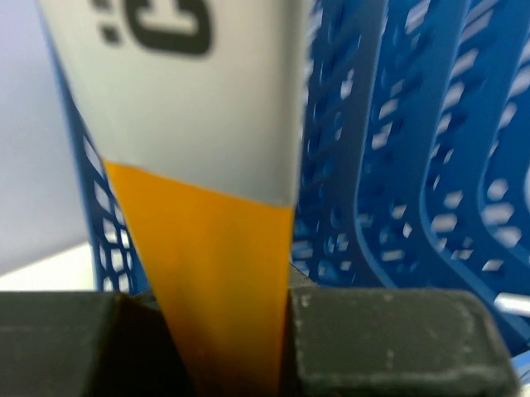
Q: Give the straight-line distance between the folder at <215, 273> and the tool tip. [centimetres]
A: The distance separating the folder at <215, 273> from the fingertips is 9.4 centimetres.
